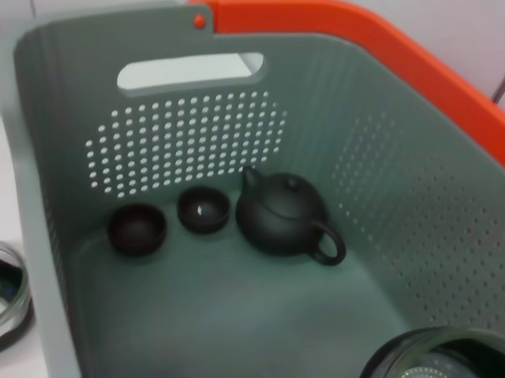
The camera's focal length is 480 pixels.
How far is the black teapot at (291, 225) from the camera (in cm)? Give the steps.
True size ~ 7.2 cm
Edge pixels: (285, 255), (301, 177)
Size in the image = sqrt((301 - 285)**2 + (255 - 177)**2) = 80 px
Distance = focal length * true size / size in the image = 480 * 7.2 / 80 = 43.2 cm
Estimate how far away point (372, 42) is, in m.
0.358
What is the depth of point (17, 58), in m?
0.254
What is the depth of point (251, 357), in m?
0.355
